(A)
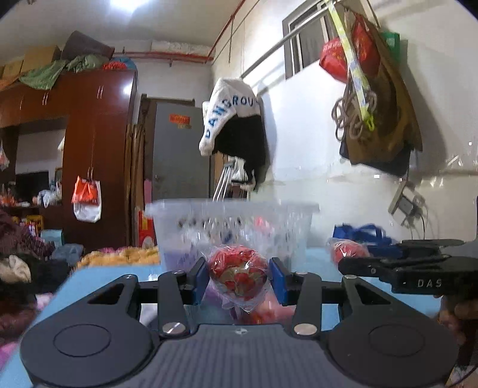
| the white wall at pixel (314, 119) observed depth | 1068 mm. |
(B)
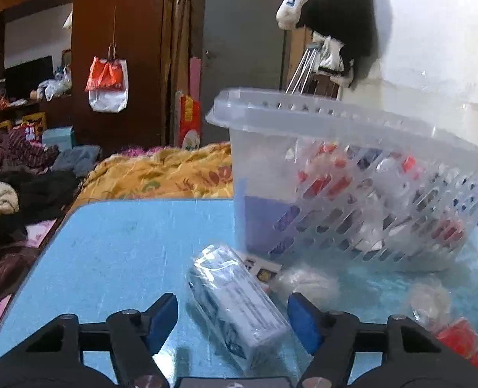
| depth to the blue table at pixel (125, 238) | 258 mm. |
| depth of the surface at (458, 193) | 188 mm. |
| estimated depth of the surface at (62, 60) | 2239 mm. |
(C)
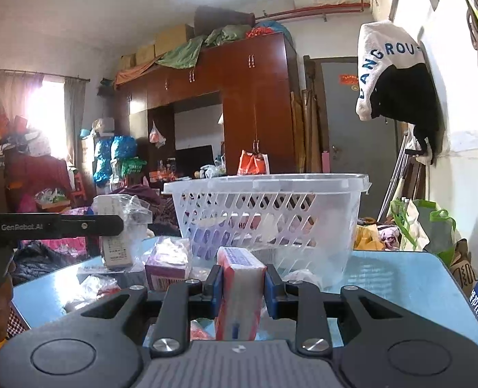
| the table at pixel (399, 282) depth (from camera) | 254 mm. |
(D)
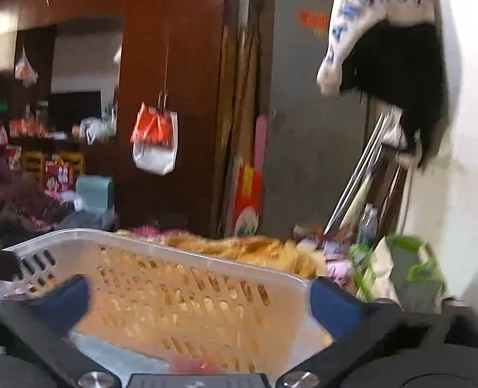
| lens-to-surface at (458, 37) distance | 916 mm. |
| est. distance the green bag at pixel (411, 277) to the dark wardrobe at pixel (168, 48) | 2232 mm. |
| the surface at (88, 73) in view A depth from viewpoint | 1811 mm. |
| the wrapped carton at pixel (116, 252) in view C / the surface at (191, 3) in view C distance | 3644 mm. |
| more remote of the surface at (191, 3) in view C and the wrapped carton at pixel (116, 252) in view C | The surface at (191, 3) in view C. |
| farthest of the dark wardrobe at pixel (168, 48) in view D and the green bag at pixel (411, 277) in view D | The dark wardrobe. |
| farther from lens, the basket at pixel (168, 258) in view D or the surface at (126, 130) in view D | The surface at (126, 130) in view D. |
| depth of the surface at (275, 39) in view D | 2505 mm. |
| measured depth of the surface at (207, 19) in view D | 2246 mm. |
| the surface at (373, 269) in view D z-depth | 768 mm. |
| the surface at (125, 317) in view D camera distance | 332 mm. |
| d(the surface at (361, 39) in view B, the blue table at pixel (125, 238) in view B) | 1359 mm. |
